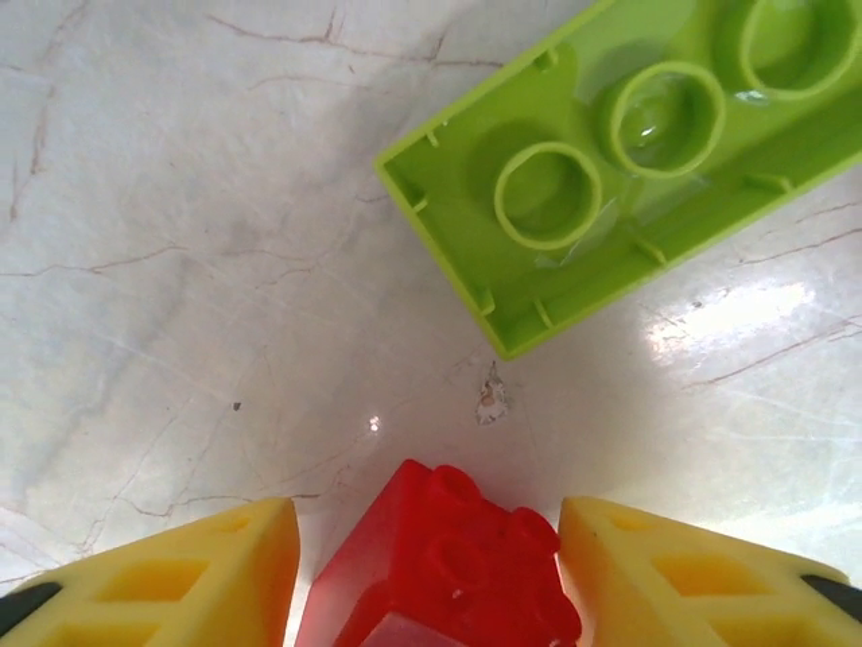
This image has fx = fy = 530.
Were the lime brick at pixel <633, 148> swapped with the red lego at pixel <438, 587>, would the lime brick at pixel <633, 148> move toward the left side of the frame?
yes

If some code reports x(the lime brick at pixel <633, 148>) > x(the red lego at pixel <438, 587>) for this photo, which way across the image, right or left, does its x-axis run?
right

